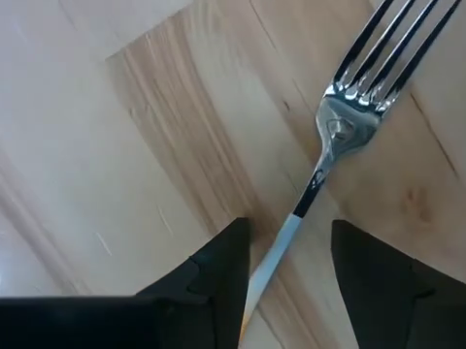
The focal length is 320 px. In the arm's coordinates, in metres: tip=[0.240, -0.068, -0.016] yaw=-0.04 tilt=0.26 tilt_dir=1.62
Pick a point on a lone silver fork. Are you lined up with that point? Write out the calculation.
Lone silver fork: pixel (344, 122)
Going straight down, the gripper lands at: (291, 232)
Gap right in the picture ≈ 0.016 m
Gap up in the picture ≈ 0.037 m
Picture right, in the arm's axes = (cos(yaw), sin(yaw)) = (cos(-0.04), sin(-0.04)) = (0.999, -0.040)
Picture up, in the arm's axes = (-sin(yaw), cos(yaw)) = (0.040, 0.999)
Move = gap right × picture right + gap up × picture up = 0.016 × (0.999, -0.040) + 0.037 × (0.040, 0.999) = (0.017, 0.036) m
Target = tip + move = (0.240, -0.068) + (0.017, 0.036) = (0.257, -0.032) m
Distance to move = √(0.017² + 0.036²) = 0.040 m
Lined up (within 0.02 m)? 0.040 ≥ 0.02, so no
